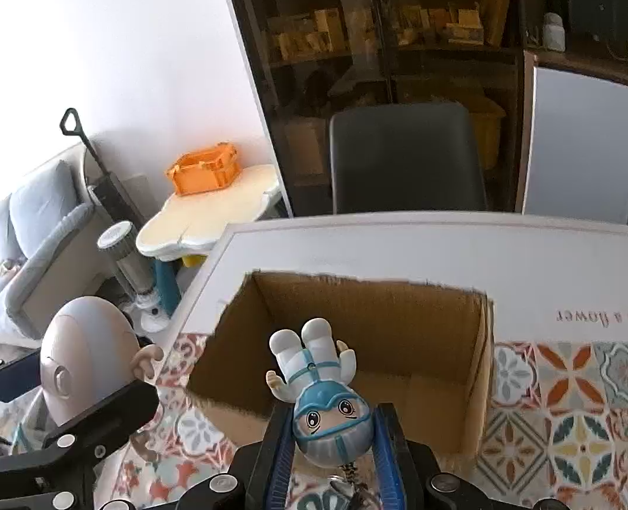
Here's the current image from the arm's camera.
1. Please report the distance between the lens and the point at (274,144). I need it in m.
Estimated at 1.240 metres.
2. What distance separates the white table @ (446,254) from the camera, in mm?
Around 553 millimetres.
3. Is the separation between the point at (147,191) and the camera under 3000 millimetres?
yep
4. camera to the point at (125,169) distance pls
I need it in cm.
I'd estimate 182.2 centimetres.
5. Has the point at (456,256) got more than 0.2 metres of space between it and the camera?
yep
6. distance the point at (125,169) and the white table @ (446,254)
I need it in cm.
~186.4 centimetres
